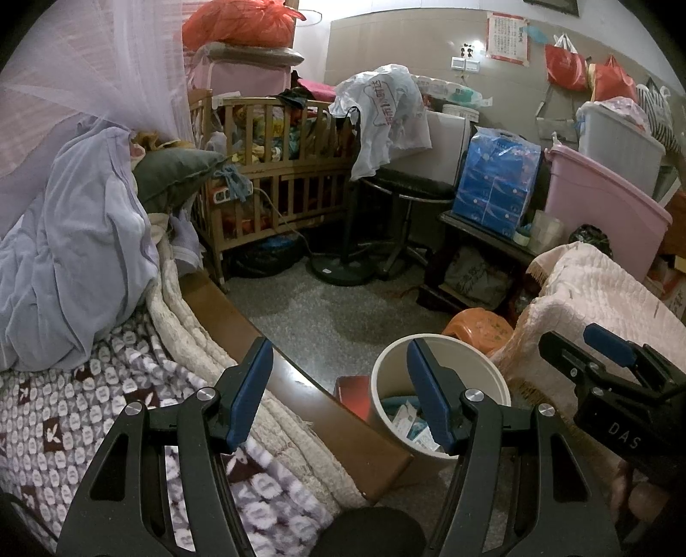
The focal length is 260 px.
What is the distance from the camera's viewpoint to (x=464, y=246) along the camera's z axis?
39.88 inches

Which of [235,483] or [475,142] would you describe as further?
[475,142]

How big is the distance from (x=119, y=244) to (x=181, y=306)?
5.09 inches

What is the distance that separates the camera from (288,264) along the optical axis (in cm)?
130.2

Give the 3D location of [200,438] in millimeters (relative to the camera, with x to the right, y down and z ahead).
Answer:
(-39, 45, 57)

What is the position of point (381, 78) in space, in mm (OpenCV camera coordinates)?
(164, -773, 792)

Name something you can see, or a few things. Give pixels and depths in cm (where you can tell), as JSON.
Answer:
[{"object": "bin", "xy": [388, 373], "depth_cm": 48.0}, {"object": "patterned blanket", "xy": [64, 411]}]

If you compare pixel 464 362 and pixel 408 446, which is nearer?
pixel 408 446

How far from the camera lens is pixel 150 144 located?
1.191ft

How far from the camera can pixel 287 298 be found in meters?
1.130

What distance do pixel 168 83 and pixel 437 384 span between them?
0.628 metres

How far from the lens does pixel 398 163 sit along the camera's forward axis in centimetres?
116.0

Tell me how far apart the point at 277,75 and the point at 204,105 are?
56.5 centimetres

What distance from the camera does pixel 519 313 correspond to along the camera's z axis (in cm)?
86.7

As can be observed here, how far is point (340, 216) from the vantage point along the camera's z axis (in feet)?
4.660

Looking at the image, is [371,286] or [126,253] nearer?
[126,253]

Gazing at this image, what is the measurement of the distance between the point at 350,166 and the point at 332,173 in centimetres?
11.8

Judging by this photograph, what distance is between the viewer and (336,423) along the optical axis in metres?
0.256
